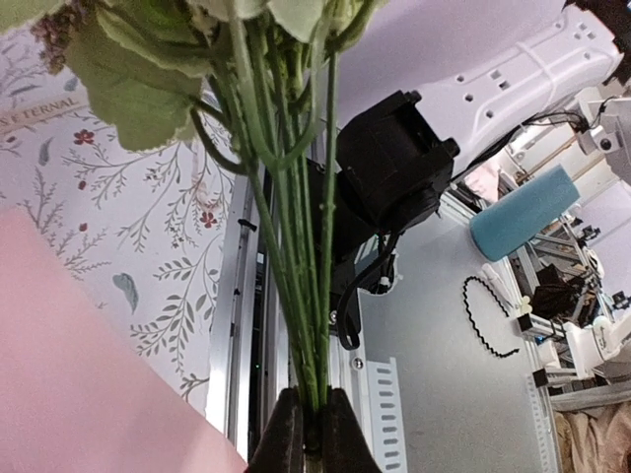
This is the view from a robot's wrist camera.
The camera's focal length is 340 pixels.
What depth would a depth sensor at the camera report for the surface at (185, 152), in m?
Around 0.286 m.
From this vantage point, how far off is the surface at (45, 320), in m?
Around 0.147 m.
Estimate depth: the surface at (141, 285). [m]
Around 0.201 m.
